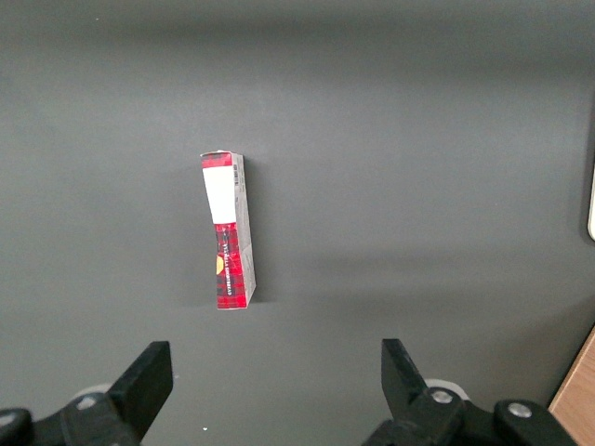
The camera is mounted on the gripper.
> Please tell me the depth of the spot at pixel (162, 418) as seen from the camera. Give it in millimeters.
625mm.
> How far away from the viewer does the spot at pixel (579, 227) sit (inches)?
21.0in.
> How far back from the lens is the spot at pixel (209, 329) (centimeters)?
56.3cm.
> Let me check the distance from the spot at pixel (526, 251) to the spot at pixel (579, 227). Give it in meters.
0.084m.
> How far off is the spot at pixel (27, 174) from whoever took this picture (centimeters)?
52.0cm.
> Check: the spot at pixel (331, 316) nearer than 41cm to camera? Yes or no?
No.
